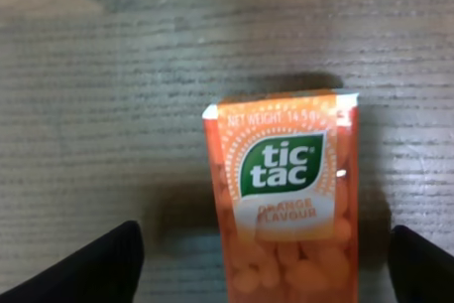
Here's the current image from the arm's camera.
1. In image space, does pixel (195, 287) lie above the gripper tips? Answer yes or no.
No.
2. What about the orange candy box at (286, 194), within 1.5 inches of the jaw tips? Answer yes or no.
Yes.
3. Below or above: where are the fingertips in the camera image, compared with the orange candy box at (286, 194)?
Below.
